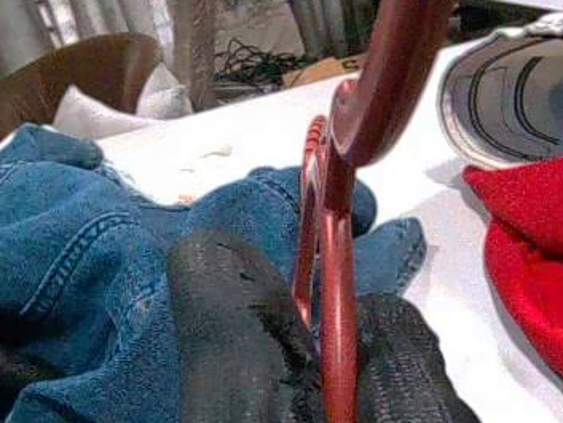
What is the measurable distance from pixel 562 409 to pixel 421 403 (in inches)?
7.98

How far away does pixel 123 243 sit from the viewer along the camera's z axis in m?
0.246

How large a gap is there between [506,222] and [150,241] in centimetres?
20.9

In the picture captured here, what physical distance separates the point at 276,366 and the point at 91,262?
0.192 metres

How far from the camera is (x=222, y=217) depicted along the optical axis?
0.879 ft

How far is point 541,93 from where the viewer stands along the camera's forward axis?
0.437m

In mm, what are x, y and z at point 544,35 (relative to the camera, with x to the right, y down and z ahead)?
(140, -92, 349)

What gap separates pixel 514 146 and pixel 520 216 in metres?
0.105

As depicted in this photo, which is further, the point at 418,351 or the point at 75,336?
the point at 75,336

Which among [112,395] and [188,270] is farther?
[112,395]

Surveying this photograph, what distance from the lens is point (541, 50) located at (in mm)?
384

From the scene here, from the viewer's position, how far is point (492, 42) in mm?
381

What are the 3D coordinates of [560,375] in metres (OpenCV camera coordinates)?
(0.109, 0.064, 0.249)

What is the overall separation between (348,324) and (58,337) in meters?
0.206

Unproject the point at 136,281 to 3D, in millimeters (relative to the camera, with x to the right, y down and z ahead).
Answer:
(-54, 26, 237)

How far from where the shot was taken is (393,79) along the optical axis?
6.2 cm

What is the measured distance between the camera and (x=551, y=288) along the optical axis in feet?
0.966

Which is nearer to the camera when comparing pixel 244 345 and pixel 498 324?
pixel 244 345

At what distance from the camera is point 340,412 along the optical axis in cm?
6.8

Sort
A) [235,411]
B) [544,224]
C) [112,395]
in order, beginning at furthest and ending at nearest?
[544,224] → [112,395] → [235,411]

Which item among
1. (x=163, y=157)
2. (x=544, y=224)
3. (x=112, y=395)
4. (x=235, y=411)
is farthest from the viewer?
(x=163, y=157)

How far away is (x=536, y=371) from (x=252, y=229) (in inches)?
5.10

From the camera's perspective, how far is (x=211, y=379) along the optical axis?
0.065 meters
